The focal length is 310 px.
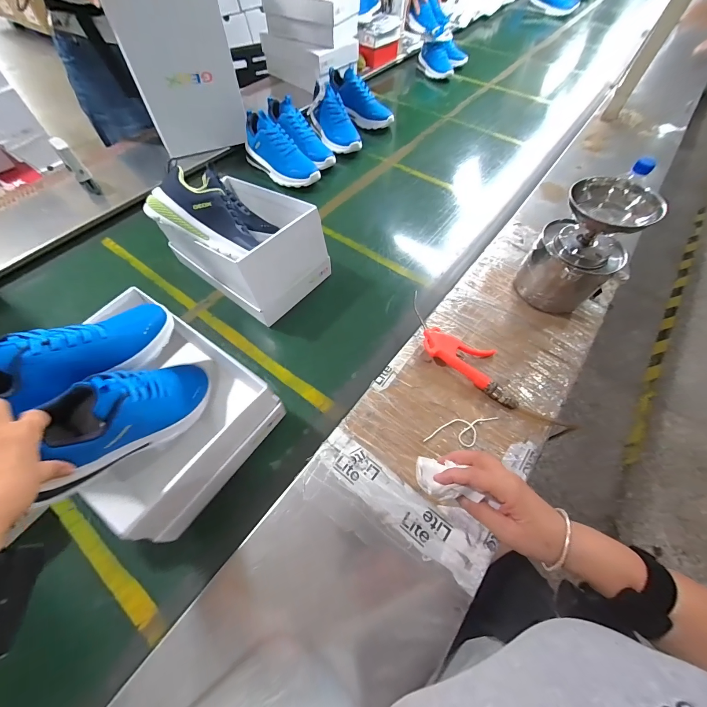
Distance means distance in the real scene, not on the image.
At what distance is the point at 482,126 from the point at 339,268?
823 millimetres

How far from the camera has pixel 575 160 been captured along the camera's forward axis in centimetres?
95.3

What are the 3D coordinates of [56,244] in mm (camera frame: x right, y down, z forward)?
(-679, -250, 707)

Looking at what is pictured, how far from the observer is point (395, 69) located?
55.27 inches

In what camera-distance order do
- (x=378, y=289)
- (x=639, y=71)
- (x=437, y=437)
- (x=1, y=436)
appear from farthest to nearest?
(x=639, y=71) > (x=378, y=289) > (x=437, y=437) > (x=1, y=436)

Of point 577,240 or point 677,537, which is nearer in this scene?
point 577,240

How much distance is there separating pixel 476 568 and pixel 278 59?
159.9cm

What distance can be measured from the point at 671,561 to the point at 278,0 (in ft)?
7.423

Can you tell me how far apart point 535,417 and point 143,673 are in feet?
1.990

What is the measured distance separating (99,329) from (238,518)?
309 millimetres

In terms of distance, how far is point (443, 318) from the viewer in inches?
23.66

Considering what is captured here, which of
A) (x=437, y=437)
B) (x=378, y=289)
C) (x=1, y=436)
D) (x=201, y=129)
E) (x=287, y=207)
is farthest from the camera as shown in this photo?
(x=201, y=129)

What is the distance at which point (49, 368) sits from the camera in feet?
1.136

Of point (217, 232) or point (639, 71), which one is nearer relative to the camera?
point (217, 232)

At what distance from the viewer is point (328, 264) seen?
2.155 ft

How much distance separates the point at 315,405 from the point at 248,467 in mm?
139

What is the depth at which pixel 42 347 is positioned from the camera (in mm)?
345

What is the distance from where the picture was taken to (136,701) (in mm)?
330

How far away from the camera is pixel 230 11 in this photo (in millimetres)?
1351

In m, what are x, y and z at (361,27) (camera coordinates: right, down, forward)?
(0.031, -1.251, 1.189)

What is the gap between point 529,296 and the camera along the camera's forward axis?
0.635 m

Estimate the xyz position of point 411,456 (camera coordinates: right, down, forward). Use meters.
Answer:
(0.087, 0.154, 0.461)

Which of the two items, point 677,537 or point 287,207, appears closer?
point 287,207
